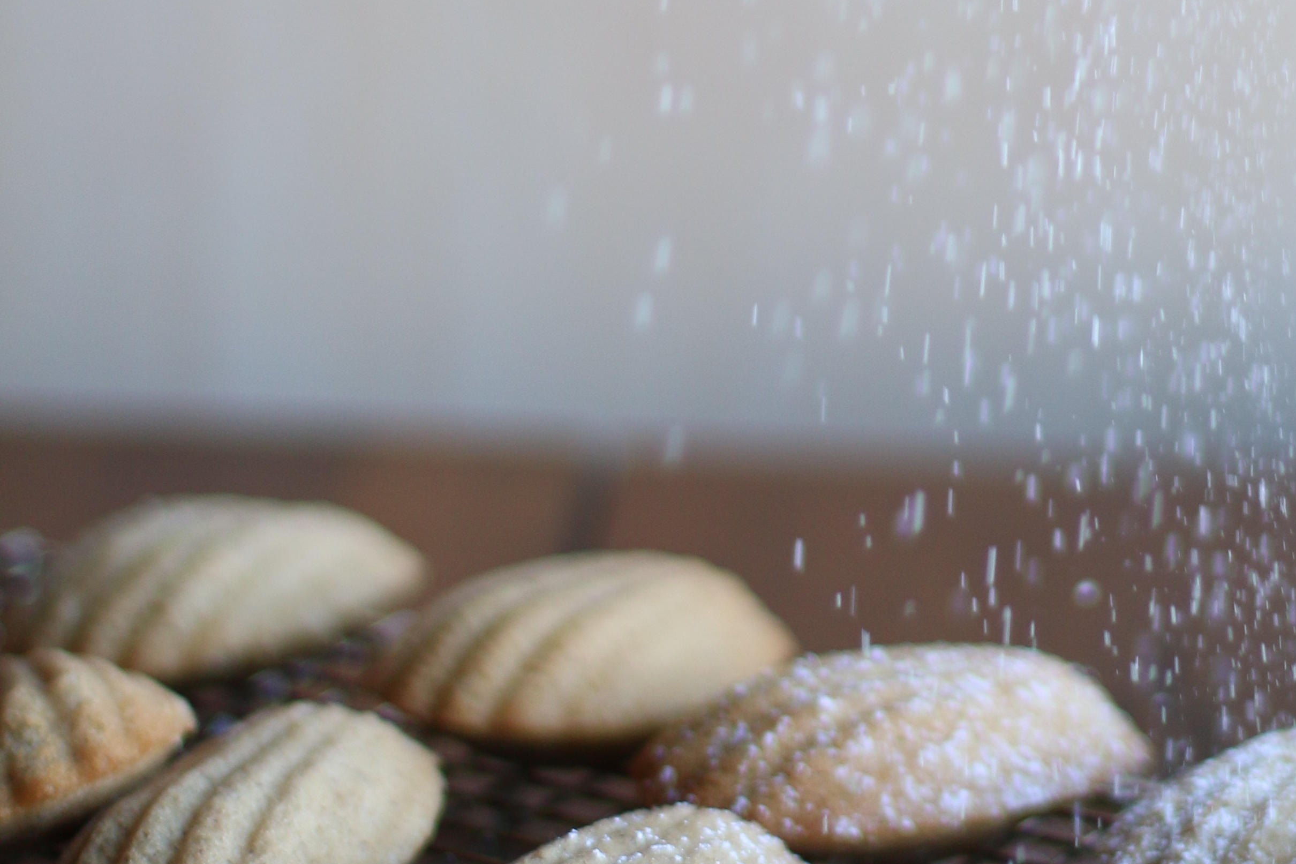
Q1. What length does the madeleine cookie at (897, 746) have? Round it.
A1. 0.07 metres

